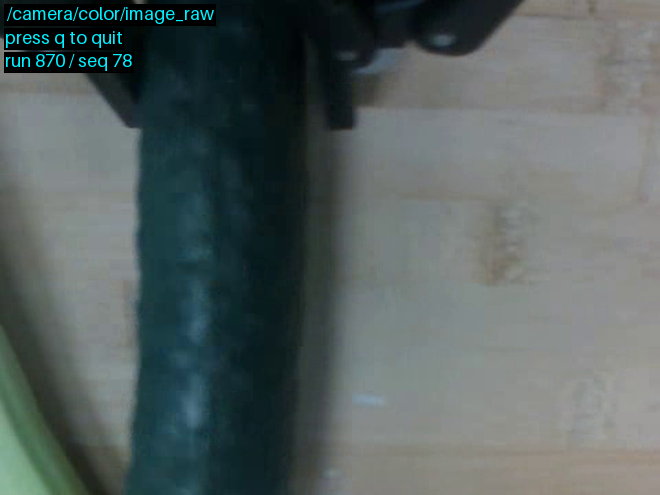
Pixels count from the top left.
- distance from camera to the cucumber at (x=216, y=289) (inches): 6.5
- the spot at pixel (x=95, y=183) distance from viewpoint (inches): 8.5
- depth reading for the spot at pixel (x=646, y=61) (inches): 8.2
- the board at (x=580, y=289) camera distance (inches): 8.7
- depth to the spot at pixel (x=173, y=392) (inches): 6.7
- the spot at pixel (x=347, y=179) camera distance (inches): 8.5
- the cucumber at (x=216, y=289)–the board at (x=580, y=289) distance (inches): 4.2
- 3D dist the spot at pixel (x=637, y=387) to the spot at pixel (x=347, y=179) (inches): 3.9
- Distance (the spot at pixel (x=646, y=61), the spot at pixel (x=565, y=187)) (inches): 1.5
